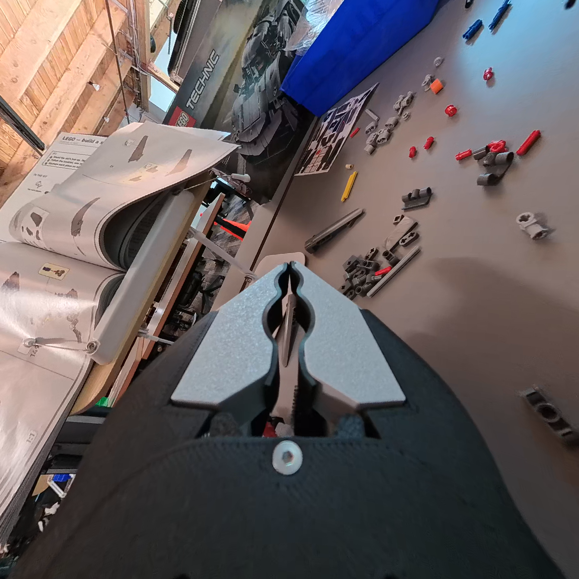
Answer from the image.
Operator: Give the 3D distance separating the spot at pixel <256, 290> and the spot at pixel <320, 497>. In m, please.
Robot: roughly 0.076 m
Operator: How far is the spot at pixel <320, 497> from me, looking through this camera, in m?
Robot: Around 0.044 m.
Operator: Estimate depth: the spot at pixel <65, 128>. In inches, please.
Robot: The camera is 188.0 in from the spot at pixel <65, 128>.
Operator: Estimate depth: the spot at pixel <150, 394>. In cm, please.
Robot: Somewhere near 6.5 cm.
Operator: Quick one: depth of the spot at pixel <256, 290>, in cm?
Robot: It's about 10.6 cm away.
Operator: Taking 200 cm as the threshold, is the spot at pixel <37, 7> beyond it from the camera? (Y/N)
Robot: Y
